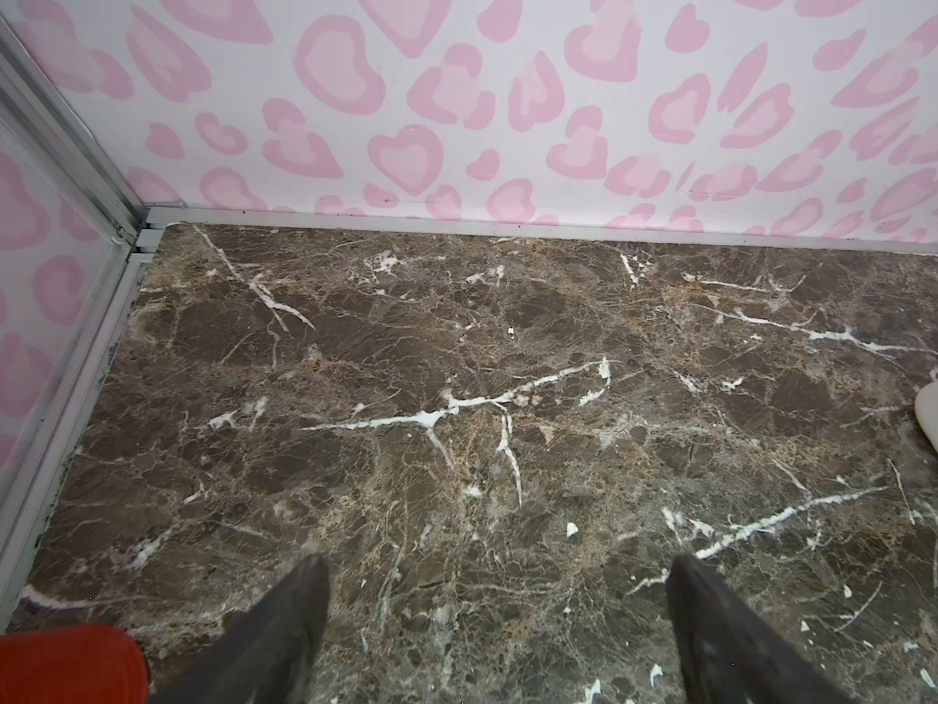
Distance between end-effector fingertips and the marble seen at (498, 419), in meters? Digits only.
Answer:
0.250
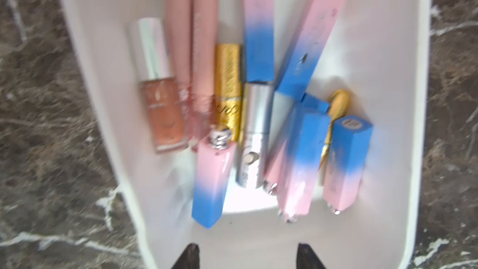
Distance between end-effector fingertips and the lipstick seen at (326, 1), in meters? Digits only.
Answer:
0.145
